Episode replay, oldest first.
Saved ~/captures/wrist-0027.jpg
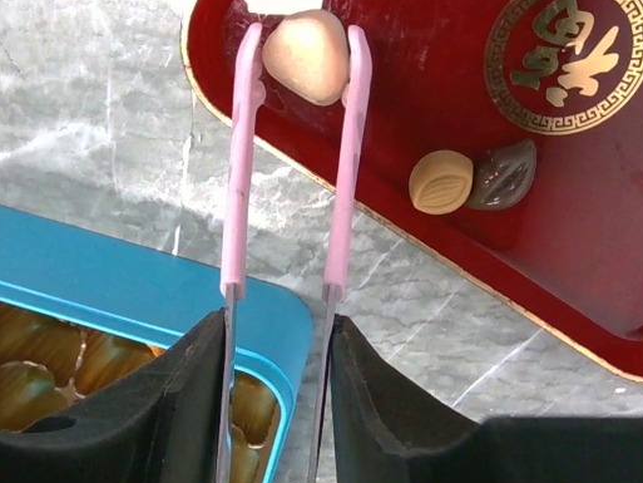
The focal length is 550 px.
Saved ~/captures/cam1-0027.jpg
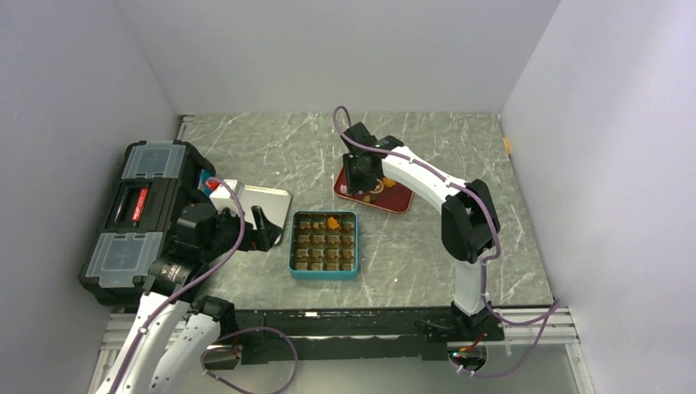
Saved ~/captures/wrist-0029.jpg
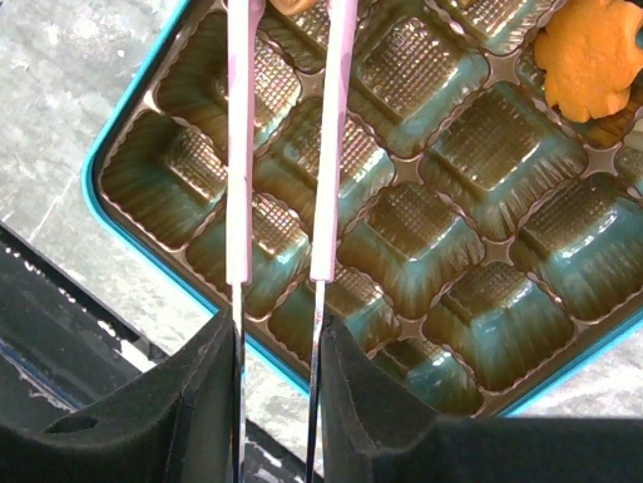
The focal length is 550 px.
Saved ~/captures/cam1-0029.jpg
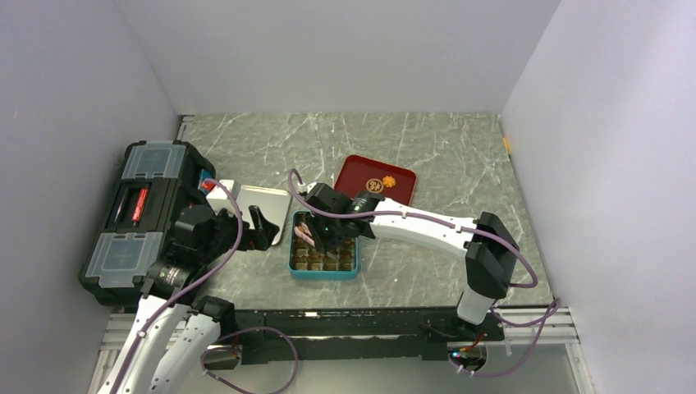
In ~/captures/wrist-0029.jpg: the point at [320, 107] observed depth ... 8.5 inches
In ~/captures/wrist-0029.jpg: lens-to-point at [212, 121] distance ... 8.7 inches
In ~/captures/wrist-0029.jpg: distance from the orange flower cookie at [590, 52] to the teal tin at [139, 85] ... 6.0 inches
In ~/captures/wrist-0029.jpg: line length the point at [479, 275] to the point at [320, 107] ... 4.0 inches
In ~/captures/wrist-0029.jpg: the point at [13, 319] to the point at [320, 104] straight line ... 8.6 inches
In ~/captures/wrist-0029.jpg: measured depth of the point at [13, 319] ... 11.9 inches
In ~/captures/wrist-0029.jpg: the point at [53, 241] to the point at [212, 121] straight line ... 4.9 inches
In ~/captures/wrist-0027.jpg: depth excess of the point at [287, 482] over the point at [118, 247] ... 2.1 inches
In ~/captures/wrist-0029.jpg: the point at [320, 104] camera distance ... 8.5 inches
